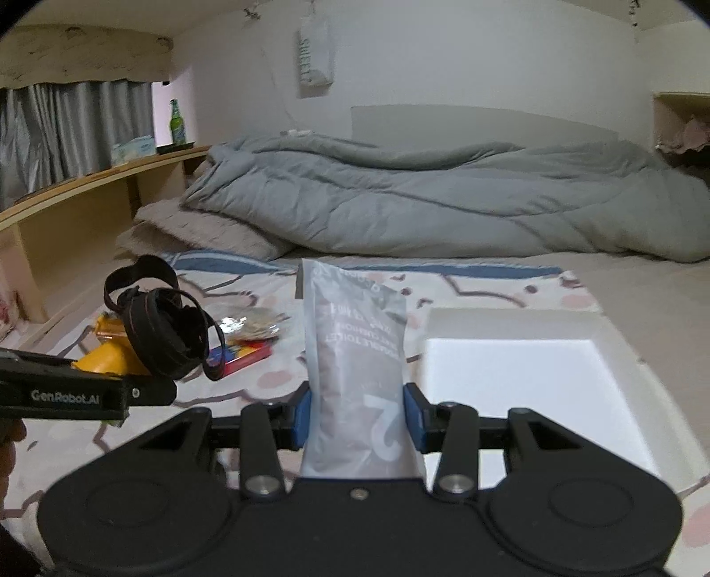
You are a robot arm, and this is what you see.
Input: Camera distance of point <240, 397>, in centimetres?
Output: 38.2 cm
Input: how far apart point <512, 207> and point <630, 254>
[centimetres]
Output: 41.6 cm
Input: Tell me the distance from the camera to point <160, 409>. [centimetres]
Output: 35.6 cm
